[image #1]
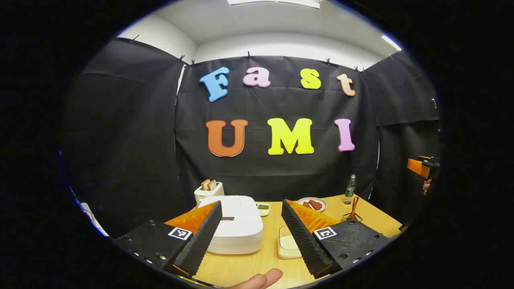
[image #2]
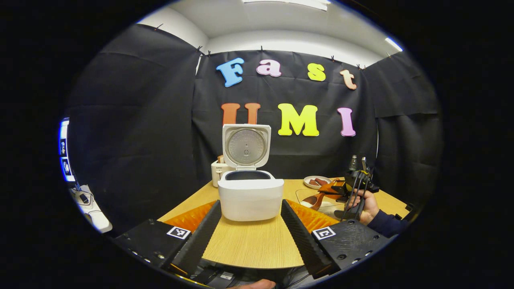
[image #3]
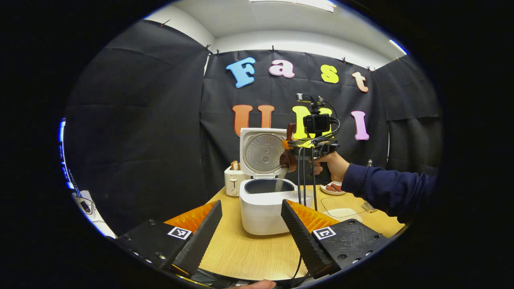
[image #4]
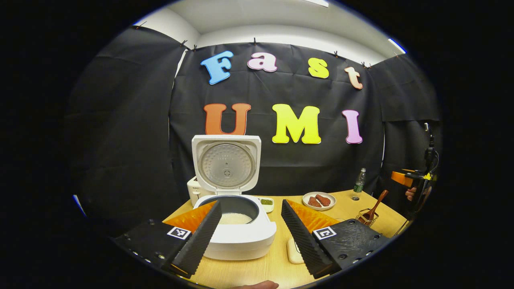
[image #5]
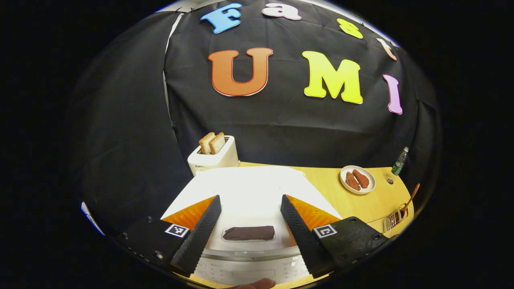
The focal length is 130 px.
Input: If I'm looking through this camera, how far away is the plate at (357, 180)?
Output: That's 42.6 cm.
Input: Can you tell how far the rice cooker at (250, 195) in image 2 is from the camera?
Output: 34.4 cm, roughly.
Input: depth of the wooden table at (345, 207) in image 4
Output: The wooden table at (345, 207) in image 4 sits about 49.2 cm away.
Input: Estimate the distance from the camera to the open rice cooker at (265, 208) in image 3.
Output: 28.3 cm from the camera.
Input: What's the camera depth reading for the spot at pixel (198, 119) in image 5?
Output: 60.8 cm.
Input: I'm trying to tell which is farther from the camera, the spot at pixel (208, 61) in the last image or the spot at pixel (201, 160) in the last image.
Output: The spot at pixel (208, 61) in the last image is further.
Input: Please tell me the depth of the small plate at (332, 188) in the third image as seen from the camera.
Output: It's 66.1 cm away.
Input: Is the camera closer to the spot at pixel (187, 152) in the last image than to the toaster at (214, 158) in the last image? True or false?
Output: false
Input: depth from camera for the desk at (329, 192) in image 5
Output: 39.8 cm, roughly.
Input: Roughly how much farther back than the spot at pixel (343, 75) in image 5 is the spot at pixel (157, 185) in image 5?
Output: Estimated 10.5 cm.
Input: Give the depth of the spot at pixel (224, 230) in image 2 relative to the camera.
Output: 31.6 cm or so.
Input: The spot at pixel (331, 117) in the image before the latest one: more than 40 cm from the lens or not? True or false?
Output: true
